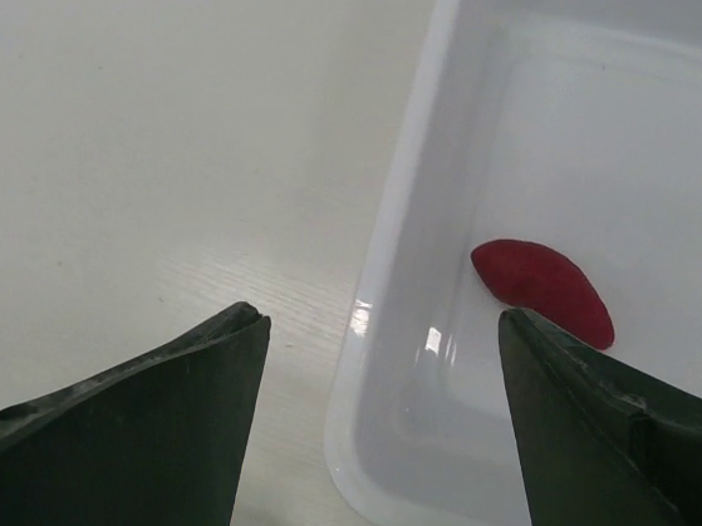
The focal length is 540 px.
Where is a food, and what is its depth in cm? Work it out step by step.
Location: (533, 278)
Endpoints: (475, 249), (610, 316)
Apparent size = sqrt((610 - 475)^2 + (316 - 249)^2) = 151 px
Physical size: about 10.7 cm
Depth = focal length * physical size / apparent size = 540 * 10.7 / 151 = 38.3 cm
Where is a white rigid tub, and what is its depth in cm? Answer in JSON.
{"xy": [666, 116], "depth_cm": 45.0}
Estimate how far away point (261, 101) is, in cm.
46.3
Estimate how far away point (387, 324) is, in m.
0.278
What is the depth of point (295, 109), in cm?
46.0
